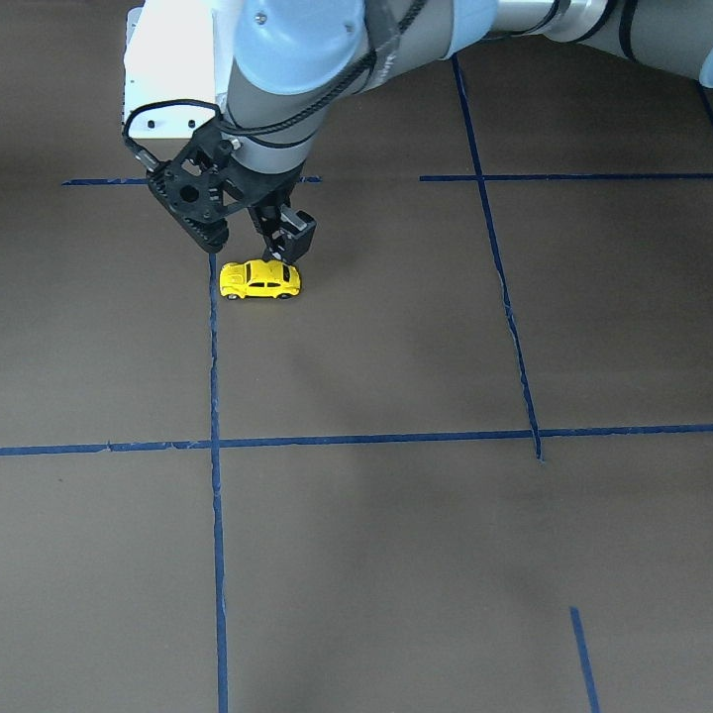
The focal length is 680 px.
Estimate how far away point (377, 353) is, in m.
0.891
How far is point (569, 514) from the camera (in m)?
0.815
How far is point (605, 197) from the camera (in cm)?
101.5
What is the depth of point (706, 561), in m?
0.803
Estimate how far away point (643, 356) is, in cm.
91.2
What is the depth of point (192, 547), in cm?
78.2
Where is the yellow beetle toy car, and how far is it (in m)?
(249, 278), 0.897 m
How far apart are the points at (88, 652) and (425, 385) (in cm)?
50.6
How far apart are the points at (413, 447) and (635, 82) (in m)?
0.754
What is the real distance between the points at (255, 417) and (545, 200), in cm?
54.9
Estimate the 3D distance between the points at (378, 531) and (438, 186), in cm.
51.7
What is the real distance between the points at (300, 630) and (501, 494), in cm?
28.8
